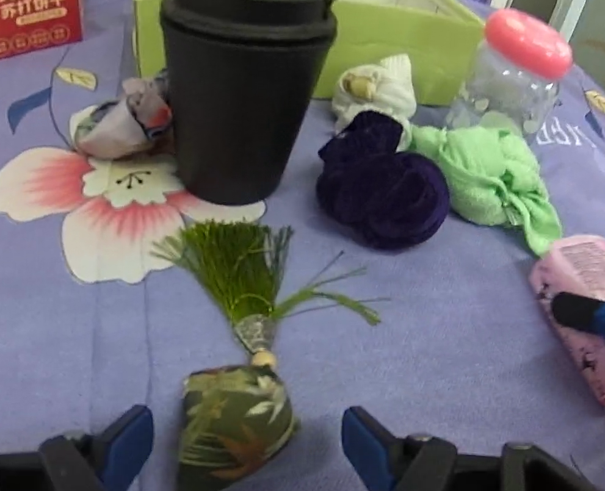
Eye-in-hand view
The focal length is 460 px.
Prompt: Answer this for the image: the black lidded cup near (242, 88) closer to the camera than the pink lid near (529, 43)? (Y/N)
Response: Y

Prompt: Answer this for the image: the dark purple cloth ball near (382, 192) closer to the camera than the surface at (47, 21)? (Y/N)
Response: Y

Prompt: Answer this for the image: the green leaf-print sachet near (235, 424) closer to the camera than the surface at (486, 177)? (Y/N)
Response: Y

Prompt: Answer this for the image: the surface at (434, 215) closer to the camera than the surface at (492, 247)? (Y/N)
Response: Y

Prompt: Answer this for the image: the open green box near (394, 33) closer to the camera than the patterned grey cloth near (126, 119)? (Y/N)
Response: N

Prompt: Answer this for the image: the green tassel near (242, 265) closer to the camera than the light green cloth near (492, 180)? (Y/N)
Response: Y

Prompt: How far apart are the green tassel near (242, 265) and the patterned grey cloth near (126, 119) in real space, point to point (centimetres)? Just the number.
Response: 10.3

